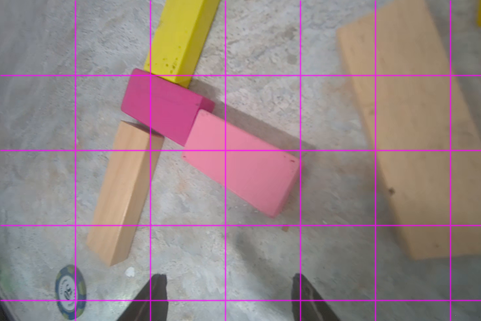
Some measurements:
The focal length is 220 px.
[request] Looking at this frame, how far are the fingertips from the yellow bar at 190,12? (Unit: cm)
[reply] 13.6
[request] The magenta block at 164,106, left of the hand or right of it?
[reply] left
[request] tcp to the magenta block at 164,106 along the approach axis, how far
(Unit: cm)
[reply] 7.1
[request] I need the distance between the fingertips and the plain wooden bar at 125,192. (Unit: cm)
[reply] 9.1
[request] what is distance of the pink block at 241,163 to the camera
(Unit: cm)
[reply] 11.1
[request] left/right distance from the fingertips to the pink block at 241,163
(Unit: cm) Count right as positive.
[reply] +0.7
